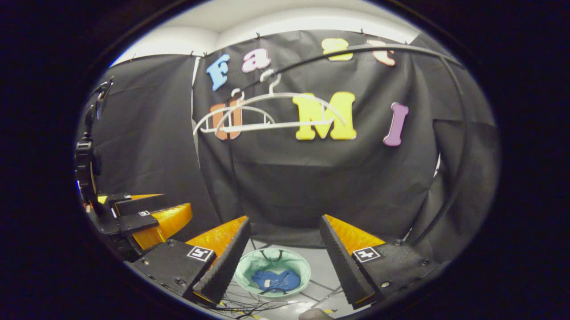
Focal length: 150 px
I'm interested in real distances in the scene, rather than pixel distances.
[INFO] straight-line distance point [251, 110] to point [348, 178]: 456 mm
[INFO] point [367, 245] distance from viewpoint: 74 mm
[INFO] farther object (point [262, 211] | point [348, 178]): Point [262, 211]
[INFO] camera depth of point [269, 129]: 497 mm
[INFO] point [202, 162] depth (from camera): 667 mm
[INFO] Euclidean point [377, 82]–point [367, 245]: 529 mm
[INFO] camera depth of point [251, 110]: 500 mm
